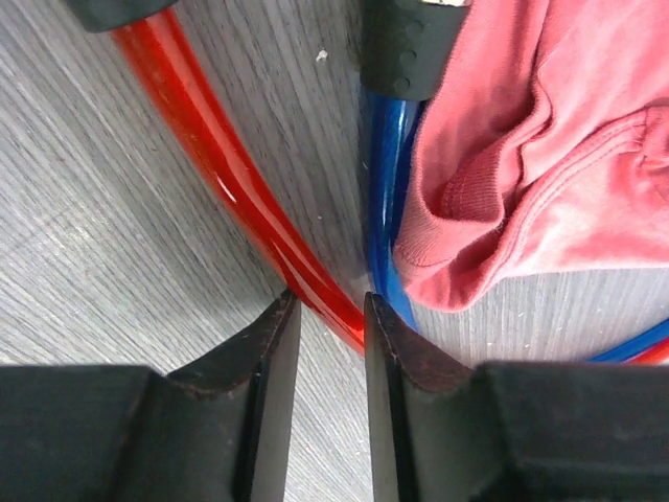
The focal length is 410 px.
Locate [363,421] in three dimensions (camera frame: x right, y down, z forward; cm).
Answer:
(1.6, 9.6, 23.3)

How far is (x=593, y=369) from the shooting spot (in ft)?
0.114

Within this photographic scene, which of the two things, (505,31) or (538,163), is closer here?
(505,31)

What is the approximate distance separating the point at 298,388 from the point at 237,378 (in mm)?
122

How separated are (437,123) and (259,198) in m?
0.056

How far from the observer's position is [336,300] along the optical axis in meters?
0.144

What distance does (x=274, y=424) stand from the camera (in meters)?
0.087

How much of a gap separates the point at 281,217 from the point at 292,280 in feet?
0.080

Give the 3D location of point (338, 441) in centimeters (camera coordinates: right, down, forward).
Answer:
(0.2, 10.8, 23.4)

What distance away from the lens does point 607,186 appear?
16.7cm

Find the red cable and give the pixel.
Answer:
(209, 157)

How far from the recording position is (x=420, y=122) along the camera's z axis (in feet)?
0.357

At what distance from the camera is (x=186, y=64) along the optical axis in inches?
3.36

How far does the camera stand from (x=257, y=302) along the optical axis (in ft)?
0.476

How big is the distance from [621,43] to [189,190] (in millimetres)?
142

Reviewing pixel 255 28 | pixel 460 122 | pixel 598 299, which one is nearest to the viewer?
pixel 255 28

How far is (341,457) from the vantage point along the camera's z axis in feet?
0.813

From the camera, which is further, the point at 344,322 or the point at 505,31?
the point at 344,322
